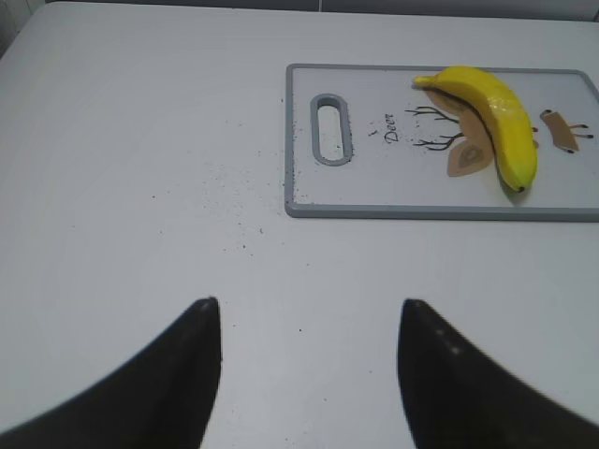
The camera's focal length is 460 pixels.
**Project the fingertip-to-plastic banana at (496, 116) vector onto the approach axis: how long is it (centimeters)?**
Moving straight along its axis, the tool tip reaches the level of the plastic banana at (496, 116) after 35.8 cm.

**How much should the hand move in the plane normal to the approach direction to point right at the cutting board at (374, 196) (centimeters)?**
The alignment correction needed for the cutting board at (374, 196) in the gripper frame is 6.3 cm right and 6.4 cm down.

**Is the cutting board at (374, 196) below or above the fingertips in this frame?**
In the frame, the cutting board at (374, 196) is above the fingertips.

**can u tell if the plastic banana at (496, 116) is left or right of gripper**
The side of the gripper that the plastic banana at (496, 116) is on is the right.

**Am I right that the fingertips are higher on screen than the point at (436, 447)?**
Yes.

